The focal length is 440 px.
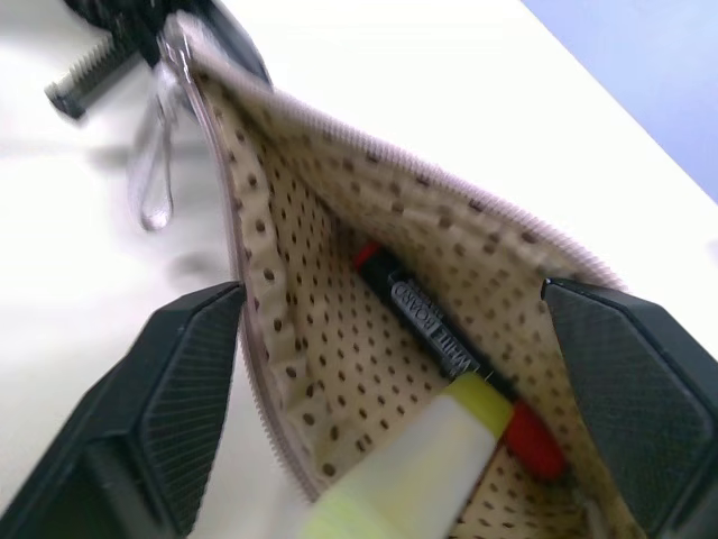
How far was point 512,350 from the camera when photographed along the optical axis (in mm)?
150

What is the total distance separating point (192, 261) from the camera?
0.19 meters

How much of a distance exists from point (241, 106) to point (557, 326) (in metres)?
0.10

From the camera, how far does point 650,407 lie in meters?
0.07

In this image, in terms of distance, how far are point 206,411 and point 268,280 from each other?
0.06m

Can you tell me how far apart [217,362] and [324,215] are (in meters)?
0.09

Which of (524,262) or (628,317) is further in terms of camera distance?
(524,262)

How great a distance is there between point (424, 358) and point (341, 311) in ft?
0.13

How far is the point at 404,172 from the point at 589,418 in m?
0.07

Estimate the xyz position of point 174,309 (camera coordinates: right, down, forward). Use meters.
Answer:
(-0.031, 0.007, 0.078)

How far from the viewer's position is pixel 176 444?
64 millimetres

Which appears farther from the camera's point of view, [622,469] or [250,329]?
[250,329]

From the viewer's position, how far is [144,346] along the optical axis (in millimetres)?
68

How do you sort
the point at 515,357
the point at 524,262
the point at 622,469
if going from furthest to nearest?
the point at 515,357 > the point at 524,262 > the point at 622,469

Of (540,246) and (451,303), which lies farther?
(451,303)

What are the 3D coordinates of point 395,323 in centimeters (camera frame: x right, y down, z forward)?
(1.7, 2.2, 18.0)

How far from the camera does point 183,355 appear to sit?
0.222 ft

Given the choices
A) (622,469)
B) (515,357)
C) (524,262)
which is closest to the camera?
(622,469)

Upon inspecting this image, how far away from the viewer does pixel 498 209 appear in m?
0.10

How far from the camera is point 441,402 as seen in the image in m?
0.14

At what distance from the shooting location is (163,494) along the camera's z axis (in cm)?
6.1

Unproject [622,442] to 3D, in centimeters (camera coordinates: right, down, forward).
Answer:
(4.4, 2.9, 7.2)

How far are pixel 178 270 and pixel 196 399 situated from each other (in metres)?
0.12
